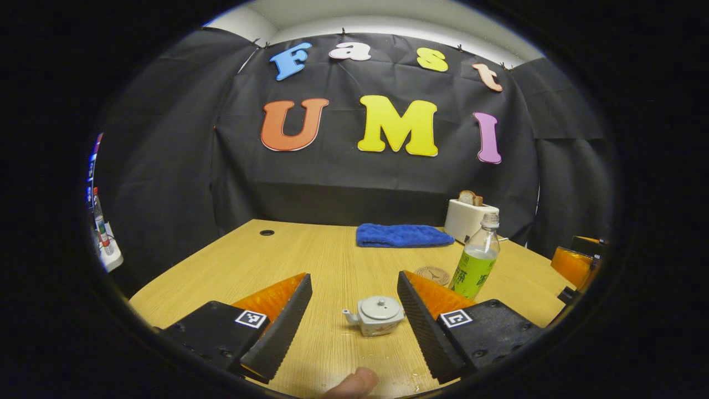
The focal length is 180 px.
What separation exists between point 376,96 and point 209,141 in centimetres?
77.5

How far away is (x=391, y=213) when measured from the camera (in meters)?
0.685

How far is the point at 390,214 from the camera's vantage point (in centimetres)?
68.7

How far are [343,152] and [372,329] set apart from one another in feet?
2.080

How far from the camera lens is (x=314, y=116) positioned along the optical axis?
64.6 cm

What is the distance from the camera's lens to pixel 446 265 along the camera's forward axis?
1.284 feet

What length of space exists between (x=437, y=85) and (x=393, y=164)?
0.532 metres

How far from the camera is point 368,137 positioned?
25.50 inches

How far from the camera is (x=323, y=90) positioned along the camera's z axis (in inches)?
25.02

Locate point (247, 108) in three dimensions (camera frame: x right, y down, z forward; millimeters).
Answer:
(-495, -500, 604)

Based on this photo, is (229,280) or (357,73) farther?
(357,73)

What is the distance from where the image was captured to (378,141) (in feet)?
2.127

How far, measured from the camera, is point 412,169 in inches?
25.79

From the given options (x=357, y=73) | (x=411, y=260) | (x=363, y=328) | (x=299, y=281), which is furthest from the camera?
(x=357, y=73)

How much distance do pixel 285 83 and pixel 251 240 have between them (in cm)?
79.9

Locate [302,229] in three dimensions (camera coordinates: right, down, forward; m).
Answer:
(-0.190, 0.112, 0.629)

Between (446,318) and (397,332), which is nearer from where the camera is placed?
(446,318)

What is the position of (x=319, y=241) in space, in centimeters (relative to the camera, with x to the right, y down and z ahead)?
(-10.8, 13.8, 53.4)

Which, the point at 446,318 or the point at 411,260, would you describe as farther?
the point at 411,260

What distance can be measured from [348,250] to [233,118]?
2.659 feet

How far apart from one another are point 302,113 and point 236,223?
0.626m

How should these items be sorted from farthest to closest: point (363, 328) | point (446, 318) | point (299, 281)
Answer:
point (363, 328) → point (299, 281) → point (446, 318)

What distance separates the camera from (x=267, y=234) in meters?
0.541
